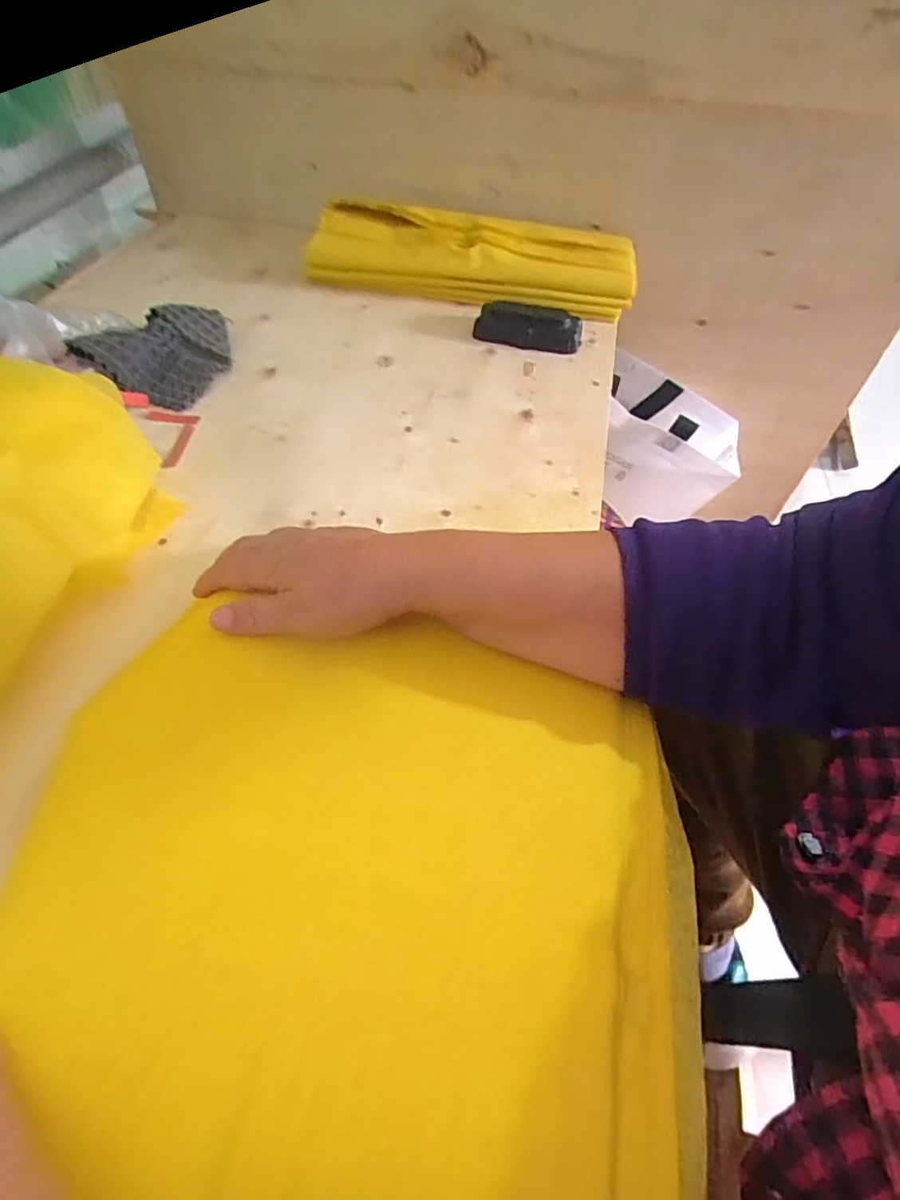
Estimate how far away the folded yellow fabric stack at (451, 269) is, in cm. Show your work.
Edges: (309, 237), (638, 281)
Physical span ≈ 38.5 cm
Span in pixels = sqrt((638 - 309)^2 + (281 - 237)^2) = 332 px
Focal length ≈ 560 px
Depth = focal length * physical span / span in pixels = 560 * 38.5 / 332 = 64.9 cm
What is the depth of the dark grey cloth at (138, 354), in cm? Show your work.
Edges: (67, 354), (231, 354)
Physical span ≈ 15.6 cm
Span in pixels = 231 - 67 = 164 px
Depth = focal length * physical span / span in pixels = 560 * 15.6 / 164 = 53.3 cm
